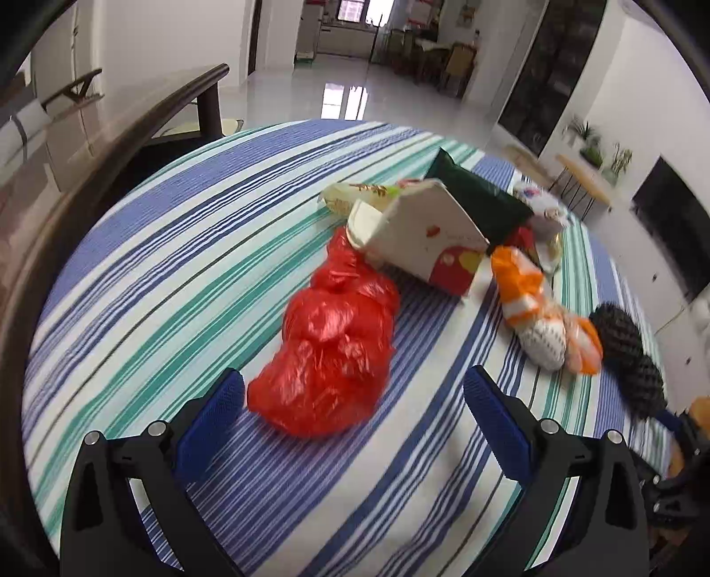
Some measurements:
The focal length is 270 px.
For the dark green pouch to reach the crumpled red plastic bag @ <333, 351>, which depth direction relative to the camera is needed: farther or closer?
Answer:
Closer
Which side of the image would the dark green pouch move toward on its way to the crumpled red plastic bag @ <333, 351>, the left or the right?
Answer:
Left
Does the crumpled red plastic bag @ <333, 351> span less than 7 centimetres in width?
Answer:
Yep
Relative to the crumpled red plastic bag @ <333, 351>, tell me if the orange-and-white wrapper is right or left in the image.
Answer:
Right
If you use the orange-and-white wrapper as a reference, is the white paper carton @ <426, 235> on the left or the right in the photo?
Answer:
Left
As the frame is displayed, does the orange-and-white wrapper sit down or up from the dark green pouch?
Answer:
Down
